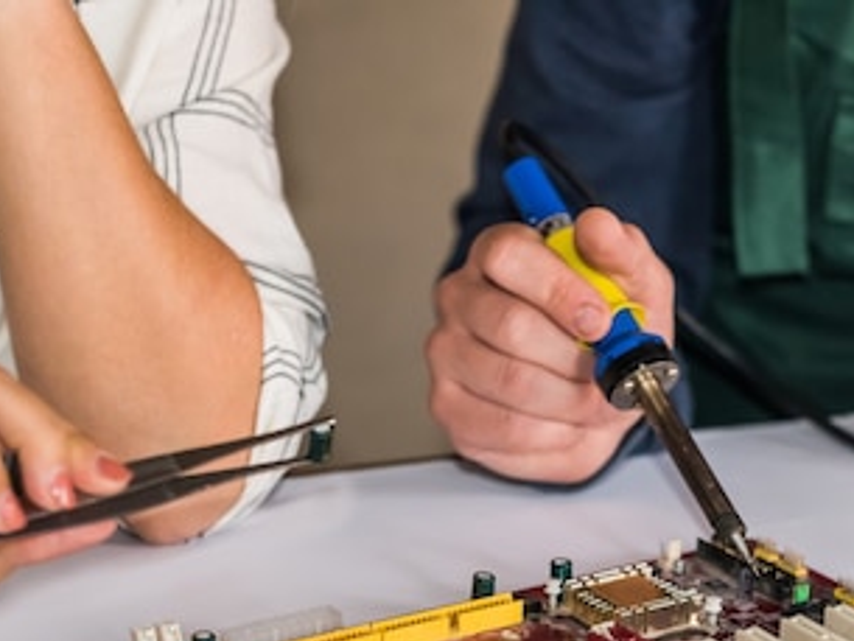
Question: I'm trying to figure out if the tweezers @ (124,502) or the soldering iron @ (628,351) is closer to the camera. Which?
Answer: The tweezers is closer.

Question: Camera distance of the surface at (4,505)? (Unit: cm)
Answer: Roughly 99cm.

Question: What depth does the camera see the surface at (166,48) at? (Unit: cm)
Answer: Close to 128cm.

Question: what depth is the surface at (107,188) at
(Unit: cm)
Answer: Roughly 119cm from the viewpoint.

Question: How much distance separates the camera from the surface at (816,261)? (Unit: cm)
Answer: Around 157cm.

